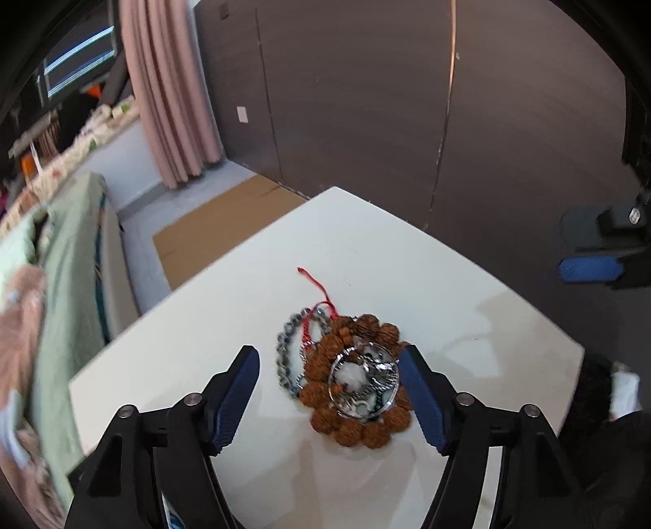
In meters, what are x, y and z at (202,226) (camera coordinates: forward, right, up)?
(1.041, -0.578, 0.263)

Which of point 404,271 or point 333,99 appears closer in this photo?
point 404,271

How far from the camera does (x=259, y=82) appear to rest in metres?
0.76

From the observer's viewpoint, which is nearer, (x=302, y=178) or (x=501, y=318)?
(x=501, y=318)

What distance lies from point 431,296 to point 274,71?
969mm

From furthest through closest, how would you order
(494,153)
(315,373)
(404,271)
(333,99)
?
(333,99), (494,153), (404,271), (315,373)

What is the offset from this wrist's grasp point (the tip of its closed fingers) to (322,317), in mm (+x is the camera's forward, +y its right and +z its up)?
(73, -4, 7)

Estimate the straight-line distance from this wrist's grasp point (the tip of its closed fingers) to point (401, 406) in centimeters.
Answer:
7.2

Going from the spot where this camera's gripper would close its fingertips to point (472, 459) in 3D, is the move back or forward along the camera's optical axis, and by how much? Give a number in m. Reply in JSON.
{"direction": "back", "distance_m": 0.085}

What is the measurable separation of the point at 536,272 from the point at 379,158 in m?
0.53

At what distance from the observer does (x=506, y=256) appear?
0.51m

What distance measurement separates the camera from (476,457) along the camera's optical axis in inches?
1.79

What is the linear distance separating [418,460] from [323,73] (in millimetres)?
862

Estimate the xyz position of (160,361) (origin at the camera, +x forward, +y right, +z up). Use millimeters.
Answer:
(187, -154, -72)

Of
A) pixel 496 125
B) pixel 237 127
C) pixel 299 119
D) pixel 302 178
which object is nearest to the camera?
pixel 496 125

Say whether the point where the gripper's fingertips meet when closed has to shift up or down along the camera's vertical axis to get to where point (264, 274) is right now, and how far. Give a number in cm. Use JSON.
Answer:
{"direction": "up", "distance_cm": 4.4}

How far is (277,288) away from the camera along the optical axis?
22.9cm

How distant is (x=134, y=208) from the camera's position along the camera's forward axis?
3.939 feet

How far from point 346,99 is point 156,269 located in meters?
0.98

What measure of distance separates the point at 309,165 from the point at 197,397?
3.203ft

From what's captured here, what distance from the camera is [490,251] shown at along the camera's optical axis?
0.54m

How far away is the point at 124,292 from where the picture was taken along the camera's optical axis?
2.034 feet

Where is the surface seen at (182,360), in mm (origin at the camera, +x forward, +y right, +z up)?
(188, -128, -69)

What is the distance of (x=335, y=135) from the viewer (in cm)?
70.3

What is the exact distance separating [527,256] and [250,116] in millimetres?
1230

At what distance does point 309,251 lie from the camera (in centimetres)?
25.4
